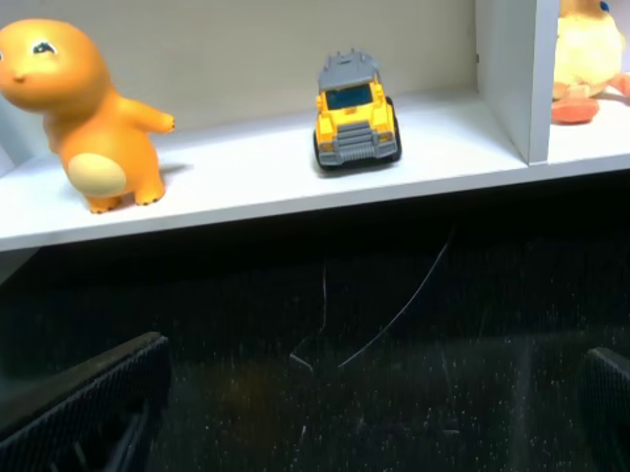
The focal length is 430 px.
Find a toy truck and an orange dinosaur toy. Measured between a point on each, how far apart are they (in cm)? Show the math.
Toy truck: at (357, 131), depth ≈ 29.2 cm
Orange dinosaur toy: at (51, 71), depth ≈ 27.0 cm
Offset across the image ≈ 19.9 cm
Depth offset = 29.2 − 27.0 = 2.2 cm
Distance = √(offset across the image² + depth offset²) = √(19.9² + 2.2²) = 20.0 cm
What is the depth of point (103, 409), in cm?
7.5
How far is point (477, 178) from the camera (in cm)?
28.6
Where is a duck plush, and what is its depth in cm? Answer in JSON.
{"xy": [591, 39], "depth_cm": 32.2}
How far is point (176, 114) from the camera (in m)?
0.471
